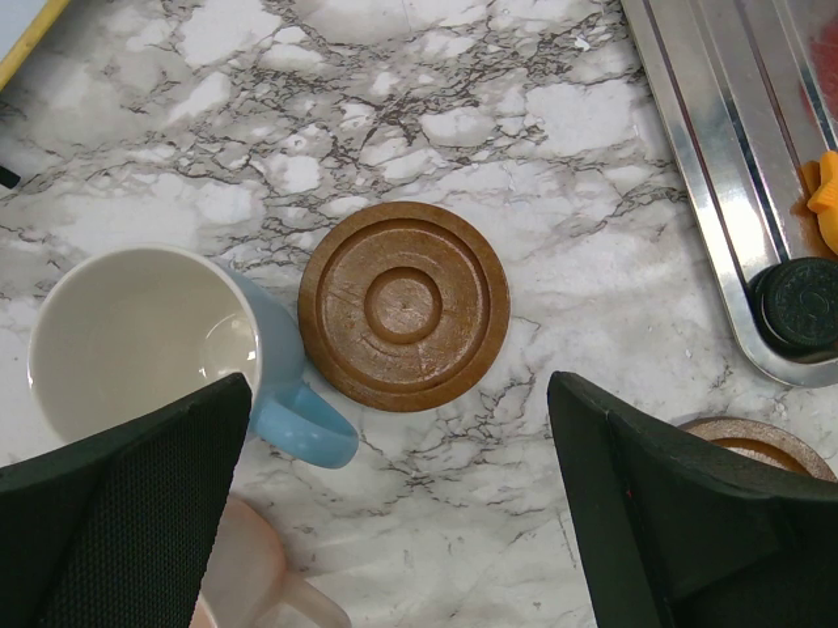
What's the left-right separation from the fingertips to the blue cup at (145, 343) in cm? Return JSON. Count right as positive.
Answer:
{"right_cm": -11.6}
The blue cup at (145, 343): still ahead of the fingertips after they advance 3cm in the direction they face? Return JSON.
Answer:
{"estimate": true}
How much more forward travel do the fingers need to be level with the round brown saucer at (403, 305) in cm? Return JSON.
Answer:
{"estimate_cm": 9.8}
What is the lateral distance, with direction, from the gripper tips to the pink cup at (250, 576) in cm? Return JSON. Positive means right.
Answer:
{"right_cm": -6.7}
